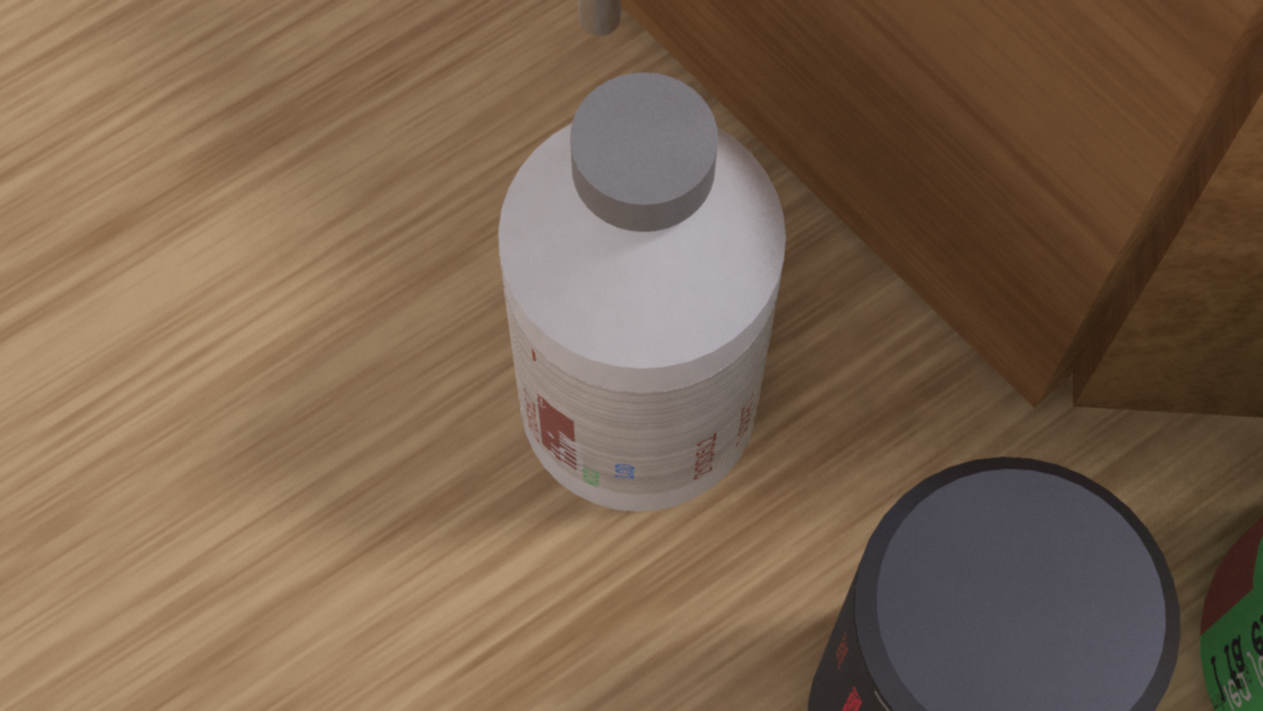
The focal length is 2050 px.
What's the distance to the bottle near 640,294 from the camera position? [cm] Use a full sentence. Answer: The bottle near 640,294 is at a depth of 43.4 centimetres.
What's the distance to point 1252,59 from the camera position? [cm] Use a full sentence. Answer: Point 1252,59 is at a depth of 39.6 centimetres.
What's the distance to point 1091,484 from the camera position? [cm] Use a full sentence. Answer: Point 1091,484 is at a depth of 42.3 centimetres.
